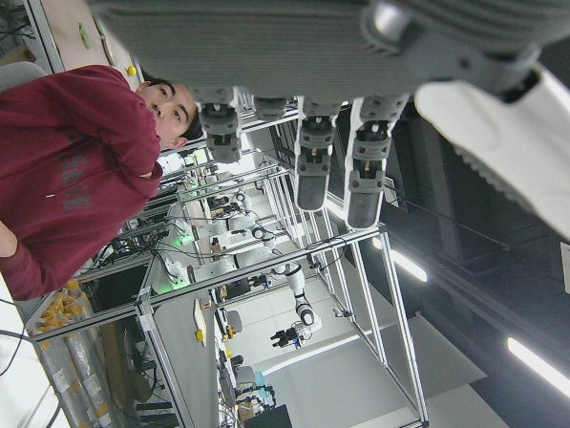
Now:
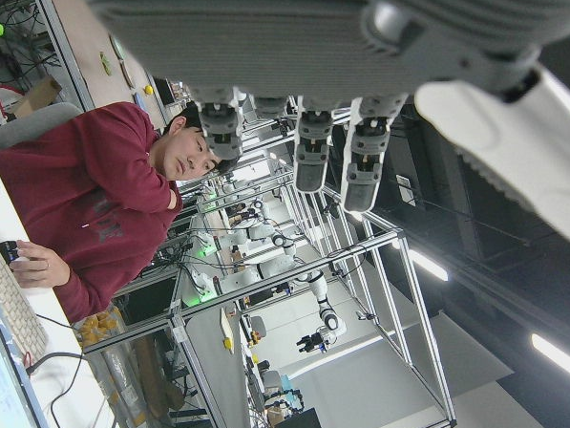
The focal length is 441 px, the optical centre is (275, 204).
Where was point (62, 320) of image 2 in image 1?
[3, 295]
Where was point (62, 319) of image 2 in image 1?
[4, 294]
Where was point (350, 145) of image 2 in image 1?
moved
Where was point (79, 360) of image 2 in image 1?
[19, 340]
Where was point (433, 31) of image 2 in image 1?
on the gripper
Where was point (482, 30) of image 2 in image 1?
on the gripper
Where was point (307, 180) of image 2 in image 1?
moved
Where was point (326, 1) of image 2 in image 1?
on the gripper
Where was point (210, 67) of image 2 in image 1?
on the gripper
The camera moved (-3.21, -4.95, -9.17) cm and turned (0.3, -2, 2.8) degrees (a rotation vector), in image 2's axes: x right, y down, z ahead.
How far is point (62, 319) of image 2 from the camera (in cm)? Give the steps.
In image 1: (4, 294)
Lens distortion: small
With the camera's turn undone = (4, 294) rotated by (-0.3, 2, -2.8) degrees = (29, 307)
Parallax in x = 29 - 62 = -33 px
Pixels from centre = 29 - 275 = -246 px
Depth = (focal length * move right - pixels from centre * move ahead) / parallax = (441 * (-3.21) - (-246) * (-9.17)) / (-33) = (-1415.61 - 2255.82) / (-33) = -3671.43 / (-33) = 111.3 cm
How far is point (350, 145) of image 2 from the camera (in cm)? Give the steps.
In image 1: it moved, so can't triangulate
Estimated depth ~ 20.1 cm
